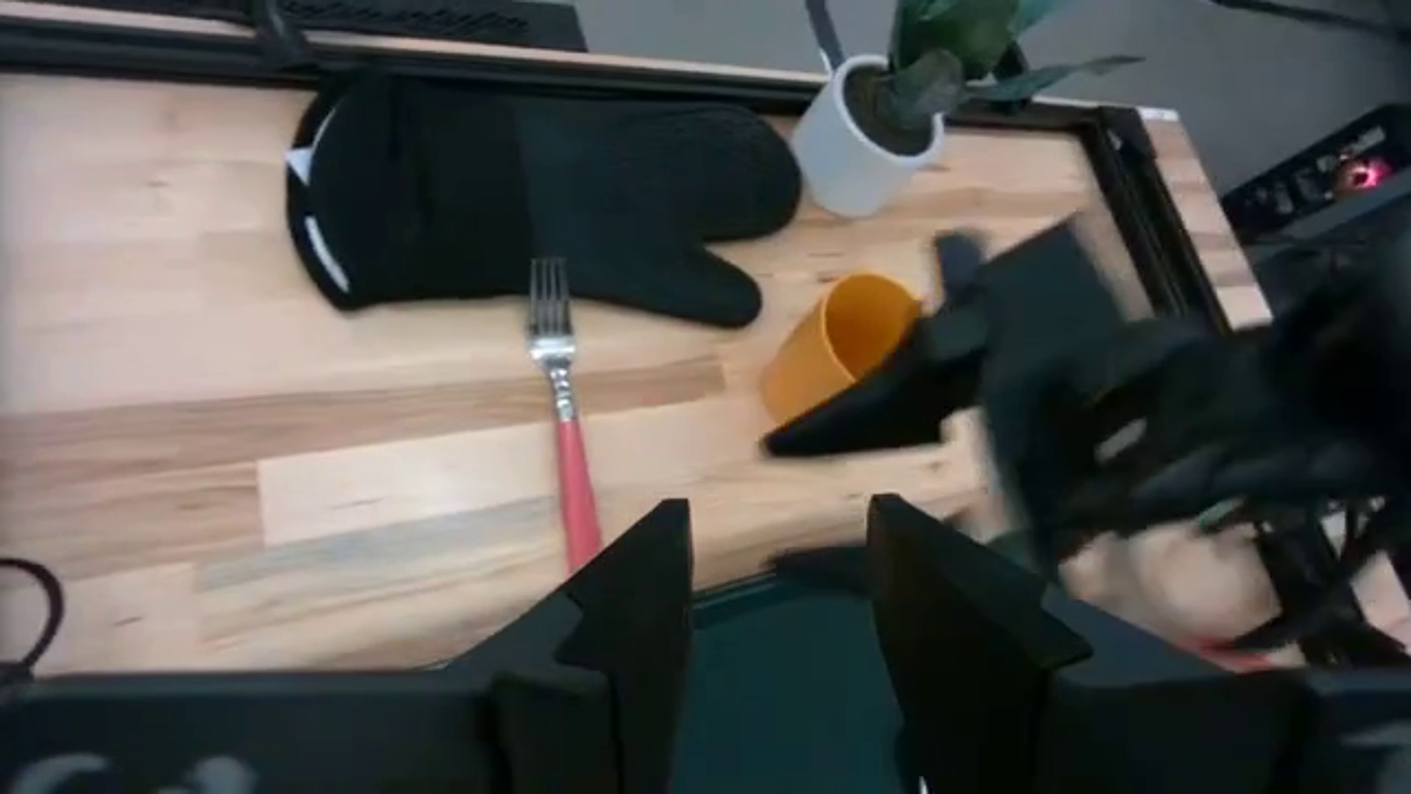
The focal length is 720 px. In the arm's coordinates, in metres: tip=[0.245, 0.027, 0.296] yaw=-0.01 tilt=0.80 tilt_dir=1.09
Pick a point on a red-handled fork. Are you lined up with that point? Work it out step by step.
Red-handled fork: at (563, 420)
Going straight down, the gripper lands at: (488, 623)
Offset right in the picture ~ 0.031 m
Offset up in the picture ~ 0.116 m
Picture right, in the arm's axes = (cos(yaw), sin(yaw)) = (cos(-0.01), sin(-0.01)) = (1.000, -0.010)
Picture up, in the arm's axes = (-sin(yaw), cos(yaw)) = (0.010, 1.000)
Move = offset right * picture right + offset up * picture up = 0.031 * (1.000, -0.010) + 0.116 * (0.010, 1.000) = (0.032, 0.116) m
Target = tip + move = (0.245, 0.027) + (0.032, 0.116) = (0.277, 0.143) m
Length of the move = sqrt(0.032**2 + 0.116**2) = 0.120 m
Lined up (within 0.02 m)? 0.120 >= 0.02, so no
